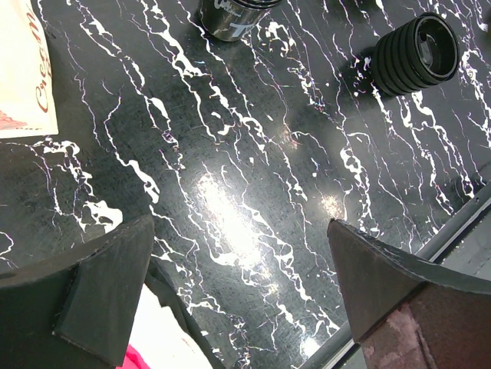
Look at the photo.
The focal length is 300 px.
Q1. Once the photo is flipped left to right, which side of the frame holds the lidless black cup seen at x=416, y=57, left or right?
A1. left

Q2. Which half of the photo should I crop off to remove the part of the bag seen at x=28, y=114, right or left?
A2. left

